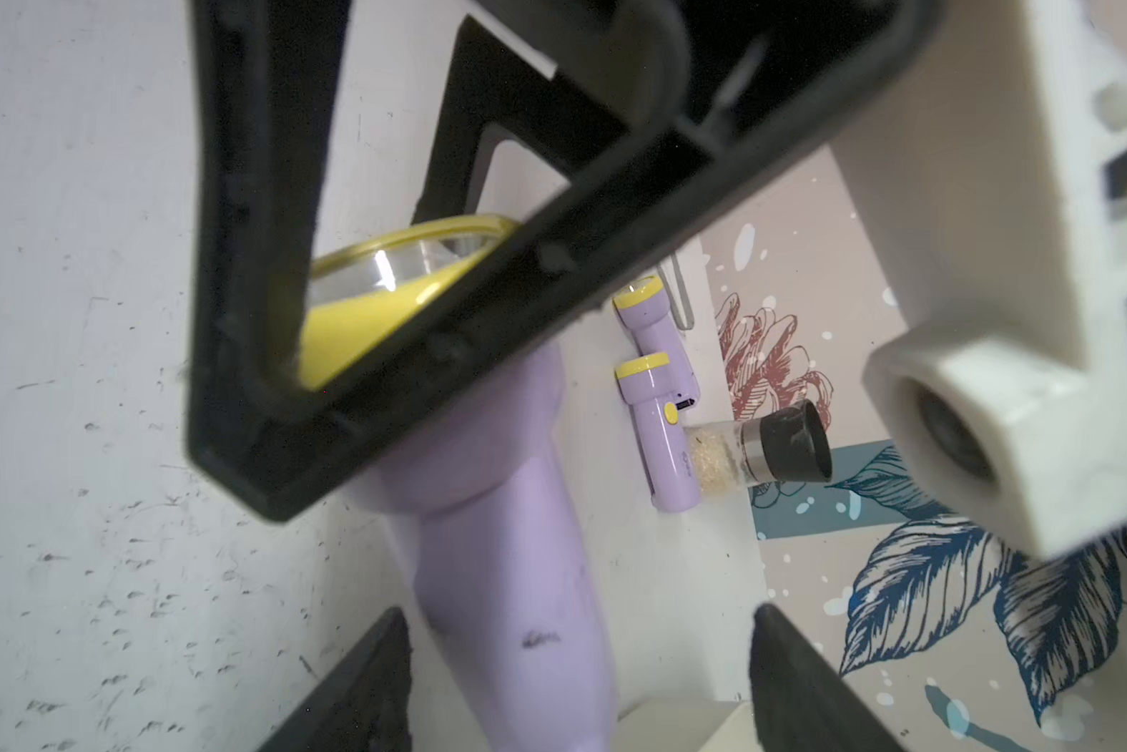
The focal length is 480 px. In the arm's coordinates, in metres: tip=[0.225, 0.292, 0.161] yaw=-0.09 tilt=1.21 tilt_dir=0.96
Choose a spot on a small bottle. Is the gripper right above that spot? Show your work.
Small bottle: pixel (775, 447)
Spot straight below the gripper: (257, 623)
Gap right in the picture ≈ 0.294 m
Gap up in the picture ≈ 0.118 m
Picture right, in the arm's axes = (cos(yaw), sin(yaw)) = (cos(-0.09), sin(-0.09)) = (0.996, -0.090)
Picture up, in the arm's axes = (-sin(yaw), cos(yaw)) = (0.090, 0.996)
Move = gap right × picture right + gap up × picture up = 0.294 × (0.996, -0.090) + 0.118 × (0.090, 0.996) = (0.303, 0.091) m
Goal = tip + move = (0.225, 0.292) + (0.303, 0.091) = (0.528, 0.383) m
Length of the move = √(0.303² + 0.091²) = 0.316 m
Lined up (within 0.02 m)? 0.316 ≥ 0.02, so no
